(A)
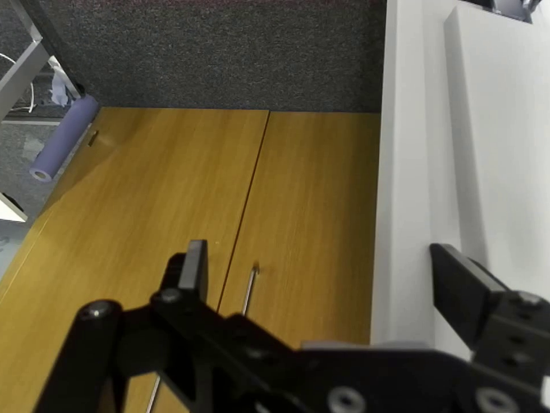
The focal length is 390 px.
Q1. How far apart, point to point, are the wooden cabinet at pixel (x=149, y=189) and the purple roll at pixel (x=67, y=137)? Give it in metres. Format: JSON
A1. {"result_m": 0.55}

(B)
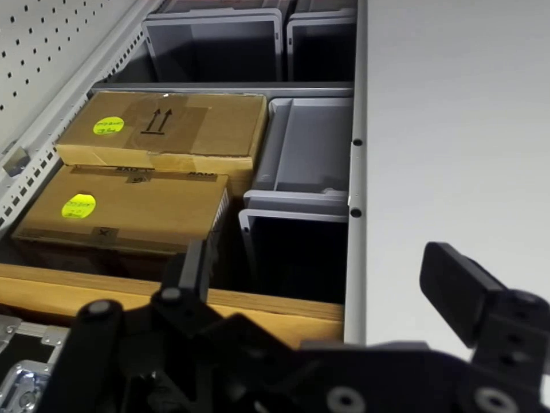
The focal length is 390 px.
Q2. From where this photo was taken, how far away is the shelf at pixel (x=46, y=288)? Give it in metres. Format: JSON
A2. {"result_m": 0.55}

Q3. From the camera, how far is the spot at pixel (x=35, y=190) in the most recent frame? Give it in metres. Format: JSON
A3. {"result_m": 0.72}

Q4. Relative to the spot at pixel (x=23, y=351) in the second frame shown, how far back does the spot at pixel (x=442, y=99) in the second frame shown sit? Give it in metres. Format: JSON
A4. {"result_m": 0.13}

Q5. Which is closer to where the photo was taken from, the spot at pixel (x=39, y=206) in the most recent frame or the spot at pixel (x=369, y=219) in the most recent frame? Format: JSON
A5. {"result": "spot at pixel (x=369, y=219) in the most recent frame"}

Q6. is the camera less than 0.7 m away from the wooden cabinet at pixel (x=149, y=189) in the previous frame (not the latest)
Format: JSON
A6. {"result": false}

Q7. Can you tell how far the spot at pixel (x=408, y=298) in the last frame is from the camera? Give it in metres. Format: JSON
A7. {"result_m": 0.47}

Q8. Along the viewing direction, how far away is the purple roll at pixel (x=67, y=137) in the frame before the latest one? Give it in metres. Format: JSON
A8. {"result_m": 1.79}

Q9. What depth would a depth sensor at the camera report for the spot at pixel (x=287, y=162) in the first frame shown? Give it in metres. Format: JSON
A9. {"result_m": 1.63}

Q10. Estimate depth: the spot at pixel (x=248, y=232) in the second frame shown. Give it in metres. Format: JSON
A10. {"result_m": 0.68}

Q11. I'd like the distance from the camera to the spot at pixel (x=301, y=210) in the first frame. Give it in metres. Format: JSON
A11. {"result_m": 1.48}

